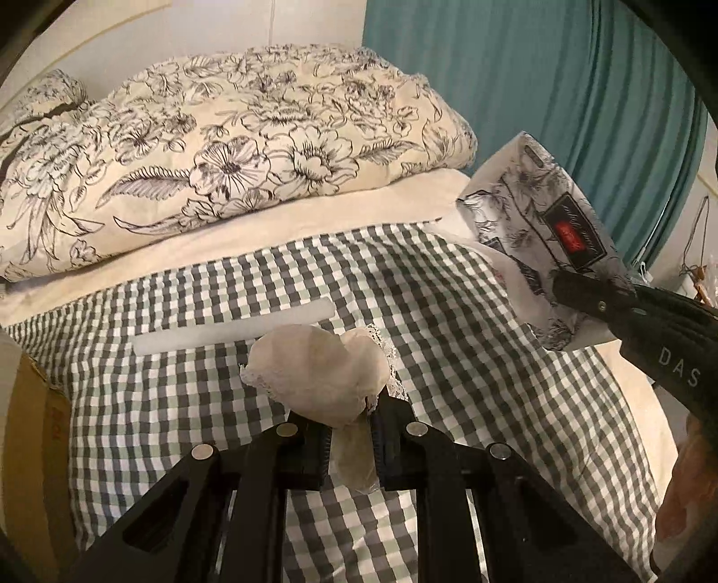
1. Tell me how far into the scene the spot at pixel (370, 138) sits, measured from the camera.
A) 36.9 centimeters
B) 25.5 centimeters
A
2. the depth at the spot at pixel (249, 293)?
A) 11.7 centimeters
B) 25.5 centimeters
B
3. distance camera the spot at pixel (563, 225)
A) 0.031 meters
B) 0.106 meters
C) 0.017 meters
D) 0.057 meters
B
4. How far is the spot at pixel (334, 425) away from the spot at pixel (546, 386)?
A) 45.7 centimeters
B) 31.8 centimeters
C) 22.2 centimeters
C
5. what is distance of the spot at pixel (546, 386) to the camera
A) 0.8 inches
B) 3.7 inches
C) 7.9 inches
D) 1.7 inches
C
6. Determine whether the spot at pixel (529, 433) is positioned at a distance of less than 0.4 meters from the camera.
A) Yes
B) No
A
